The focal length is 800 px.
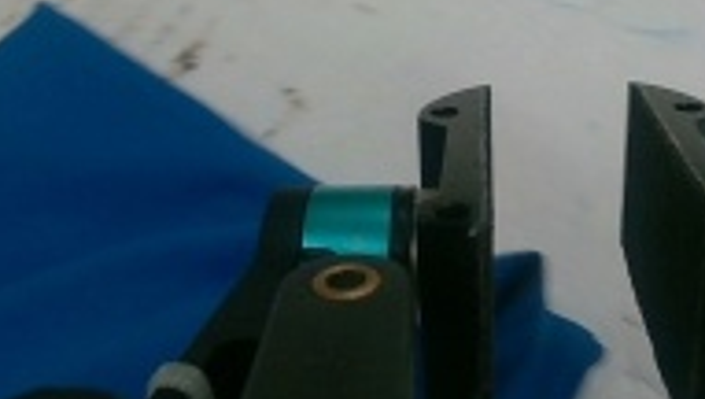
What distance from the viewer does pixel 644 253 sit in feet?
0.361

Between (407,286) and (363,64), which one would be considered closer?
(407,286)

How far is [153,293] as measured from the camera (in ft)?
0.559

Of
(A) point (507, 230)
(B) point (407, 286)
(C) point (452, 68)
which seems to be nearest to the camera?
(B) point (407, 286)

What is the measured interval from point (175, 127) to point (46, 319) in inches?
2.00

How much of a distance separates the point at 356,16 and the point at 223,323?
136 mm

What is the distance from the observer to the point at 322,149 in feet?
0.619

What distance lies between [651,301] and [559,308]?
0.055 meters

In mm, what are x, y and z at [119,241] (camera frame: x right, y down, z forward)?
(-48, 9, 180)

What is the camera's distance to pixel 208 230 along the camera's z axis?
0.177 metres

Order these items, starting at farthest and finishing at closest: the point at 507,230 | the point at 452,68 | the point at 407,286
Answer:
the point at 452,68 > the point at 507,230 > the point at 407,286

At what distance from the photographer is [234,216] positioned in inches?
7.07

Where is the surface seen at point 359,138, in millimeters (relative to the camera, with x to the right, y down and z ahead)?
(2, -14, 188)

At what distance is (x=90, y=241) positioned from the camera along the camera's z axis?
7.12 inches

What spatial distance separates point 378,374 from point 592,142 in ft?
0.406

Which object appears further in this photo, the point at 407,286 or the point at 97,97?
the point at 97,97

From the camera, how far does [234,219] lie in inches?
7.05

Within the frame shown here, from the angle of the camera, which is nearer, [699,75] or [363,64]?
[699,75]

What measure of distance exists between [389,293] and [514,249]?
97mm

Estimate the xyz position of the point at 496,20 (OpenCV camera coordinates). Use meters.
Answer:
(0.036, -0.044, 0.194)

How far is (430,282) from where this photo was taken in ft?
0.291

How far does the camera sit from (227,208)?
0.595ft

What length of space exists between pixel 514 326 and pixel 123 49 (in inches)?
4.92
